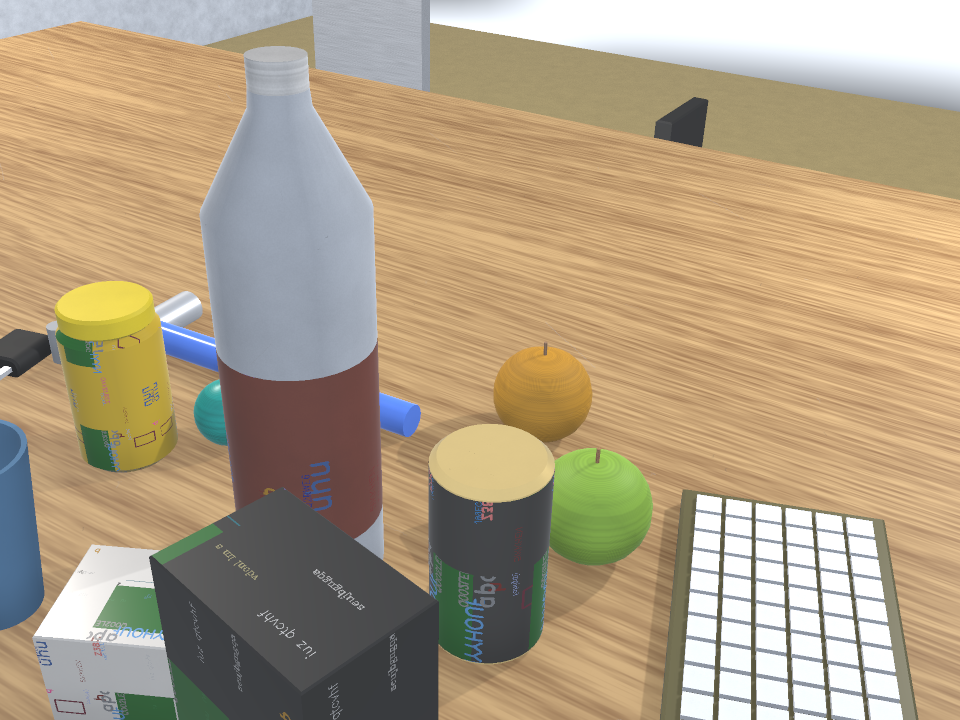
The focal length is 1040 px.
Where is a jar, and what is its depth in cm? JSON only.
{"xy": [116, 375], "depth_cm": 67.3}
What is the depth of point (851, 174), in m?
3.708
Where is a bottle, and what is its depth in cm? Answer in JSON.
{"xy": [295, 305], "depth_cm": 51.3}
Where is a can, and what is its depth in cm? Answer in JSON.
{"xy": [489, 540], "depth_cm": 52.5}
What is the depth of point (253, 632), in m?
0.368
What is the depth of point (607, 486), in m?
0.613
